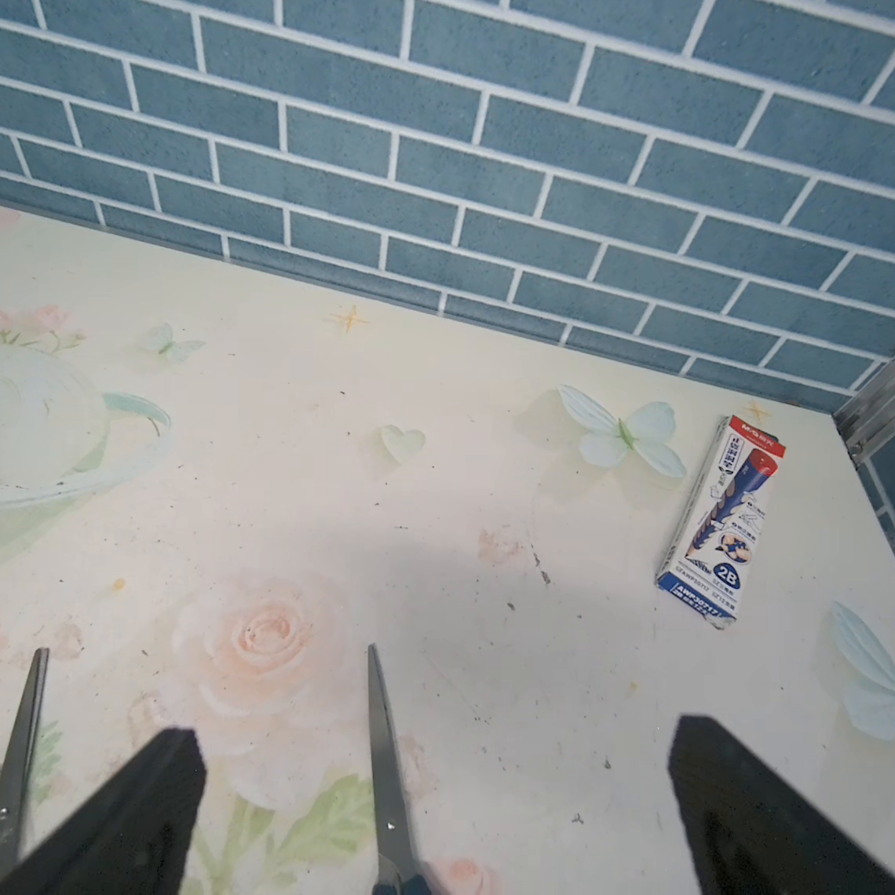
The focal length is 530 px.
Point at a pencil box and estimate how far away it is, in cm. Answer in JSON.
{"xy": [721, 516], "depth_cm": 38.9}
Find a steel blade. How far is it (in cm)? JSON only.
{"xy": [387, 769], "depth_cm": 26.7}
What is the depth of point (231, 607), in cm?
30.4
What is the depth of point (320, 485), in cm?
36.5
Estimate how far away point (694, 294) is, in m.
0.478
